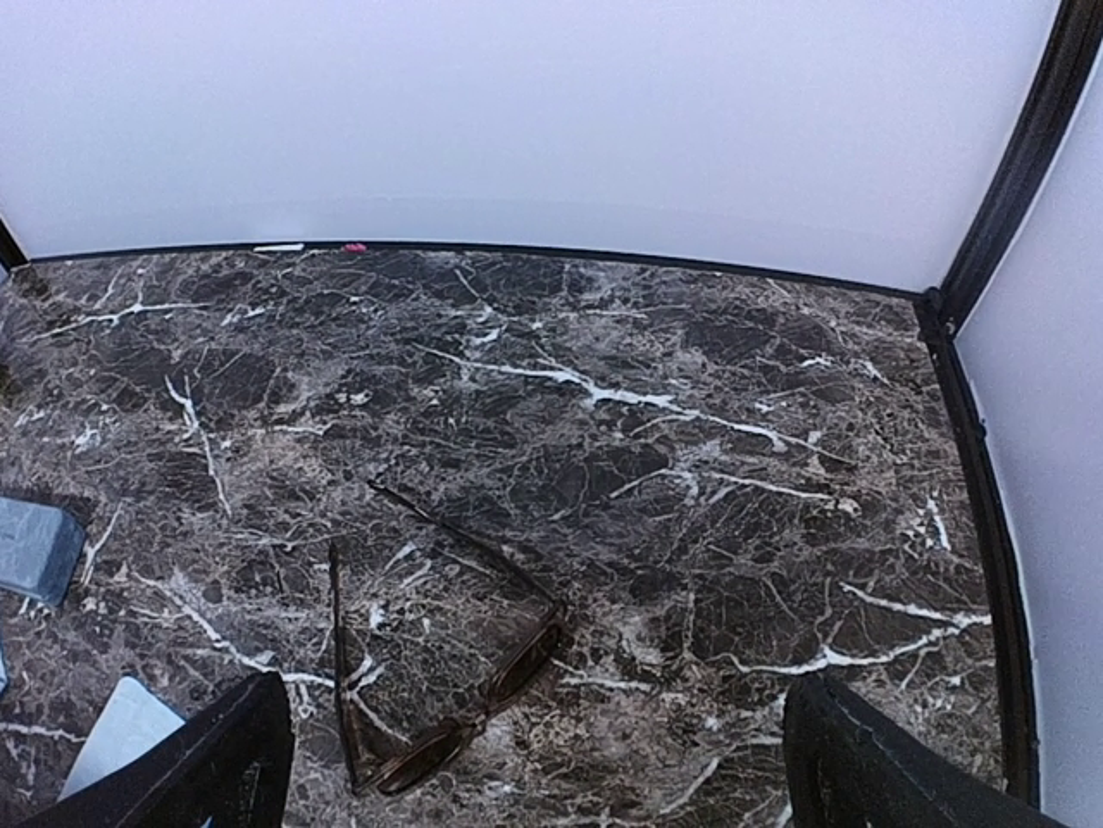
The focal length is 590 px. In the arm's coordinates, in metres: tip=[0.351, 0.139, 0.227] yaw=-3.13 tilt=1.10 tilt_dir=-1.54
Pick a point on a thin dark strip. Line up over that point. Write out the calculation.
Thin dark strip: at (993, 535)
Spot straight below the gripper: (550, 773)
Error right in the image ≈ 0.329 m
Error up in the image ≈ 0.120 m
Image right, in the arm's axes = (cos(yaw), sin(yaw)) = (cos(-3.13), sin(-3.13)) = (-1.000, -0.012)
Image up, in the arm's axes = (-sin(yaw), cos(yaw)) = (0.012, -1.000)
Move = error right × image right + error up × image up = 0.329 × (-1.000, -0.012) + 0.120 × (0.012, -1.000) = (-0.328, -0.124) m
Target = tip + move = (0.351, 0.139) + (-0.328, -0.124) = (0.023, 0.015) m
Distance to move = √((-0.328)² + (-0.124)²) = 0.351 m
Lined up already (within 0.02 m)? 0.351 ≥ 0.02, so no
